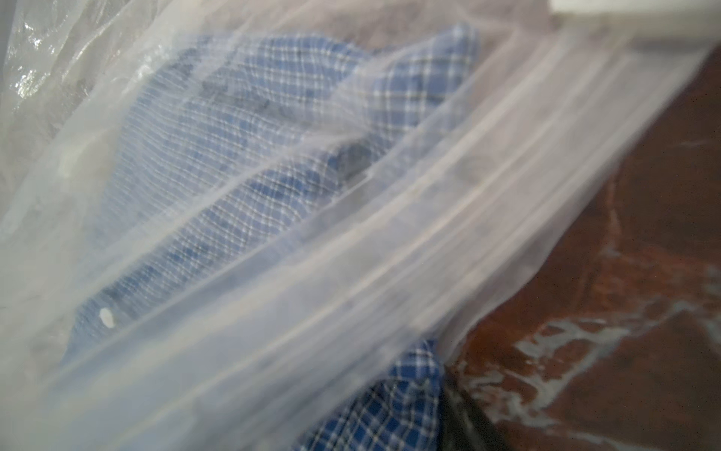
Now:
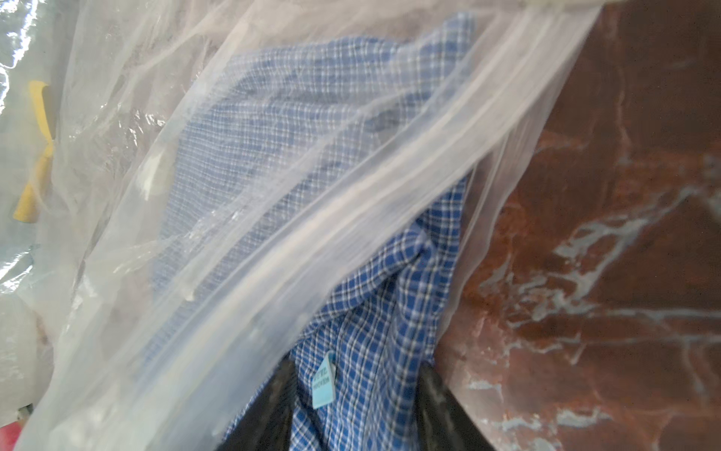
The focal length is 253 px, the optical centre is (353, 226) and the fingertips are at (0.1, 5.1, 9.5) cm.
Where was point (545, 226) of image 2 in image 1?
[508, 313]
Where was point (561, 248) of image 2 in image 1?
[524, 344]
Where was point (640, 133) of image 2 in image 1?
[633, 221]
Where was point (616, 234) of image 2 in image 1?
[589, 341]
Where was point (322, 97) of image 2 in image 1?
[268, 106]
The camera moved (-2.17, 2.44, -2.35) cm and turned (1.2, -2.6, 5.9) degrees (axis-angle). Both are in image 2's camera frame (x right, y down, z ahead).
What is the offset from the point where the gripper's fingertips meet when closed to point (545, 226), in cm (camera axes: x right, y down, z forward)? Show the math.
Same point in image 1: (508, 313)
Lens distortion: small
Without the rotation = (508, 313) rotated by (-1.2, 2.6, -5.9) degrees = (534, 304)
Parallax in y = 304 - 226 = 78 px
Pixels from centre = 304 - 226 = 78 px
Depth = (focal length * move down - pixels from centre * move ahead) / parallax = (253 * 2.44 - 78 * (-2.35)) / 78 = (617.32 - (-183.3)) / 78 = 800.62 / 78 = 10.3 cm
Right of the camera = (x - centre x) * depth / focal length = (545 - 353) * 10.3 / 253 = 7.8 cm
Down from the camera = (y - centre y) * depth / focal length = (226 - 226) * 10.3 / 253 = 0.0 cm
Offset = (right, down, depth) - fingertips = (7.8, 0.0, 10.3) - (0.1, 5.1, 9.5) = (7.7, -5.1, 0.8) cm
Would the fingertips close on that exact spot? no
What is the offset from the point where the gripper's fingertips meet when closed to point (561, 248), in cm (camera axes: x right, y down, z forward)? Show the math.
Same point in image 1: (524, 344)
Lens distortion: small
Without the rotation = (524, 344) rotated by (-1.2, 2.6, -5.9) degrees = (555, 335)
Parallax in y = 335 - 248 = 87 px
Pixels from centre = 335 - 226 = 109 px
Depth = (focal length * move down - pixels from centre * move ahead) / parallax = (253 * 2.44 - 109 * (-2.35)) / 87 = (617.32 - (-256.15)) / 87 = 873.47 / 87 = 10.0 cm
Right of the camera = (x - centre x) * depth / focal length = (561 - 353) * 10.0 / 253 = 8.2 cm
Down from the camera = (y - centre y) * depth / focal length = (248 - 226) * 10.0 / 253 = 0.9 cm
Offset = (right, down, depth) - fingertips = (8.2, 0.9, 10.0) - (0.1, 5.1, 9.5) = (8.1, -4.2, 0.5) cm
Would the fingertips close on that exact spot? no
